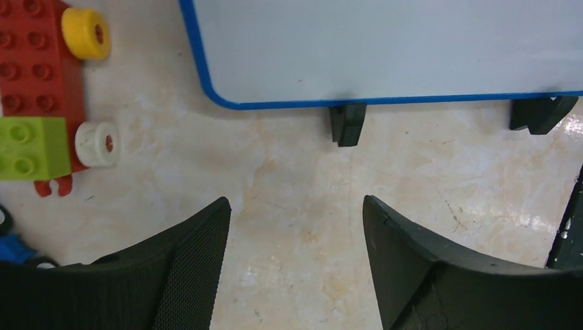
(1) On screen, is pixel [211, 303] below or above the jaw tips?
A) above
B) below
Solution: B) below
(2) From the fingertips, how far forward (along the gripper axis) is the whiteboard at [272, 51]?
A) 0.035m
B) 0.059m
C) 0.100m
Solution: B) 0.059m
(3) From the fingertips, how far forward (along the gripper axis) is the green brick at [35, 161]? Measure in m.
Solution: 0.014m.
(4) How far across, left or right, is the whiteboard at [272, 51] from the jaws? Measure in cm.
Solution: 1.2cm left.
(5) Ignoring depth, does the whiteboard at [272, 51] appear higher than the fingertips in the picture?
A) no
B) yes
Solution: B) yes
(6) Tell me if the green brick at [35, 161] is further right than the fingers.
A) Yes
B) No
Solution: B) No
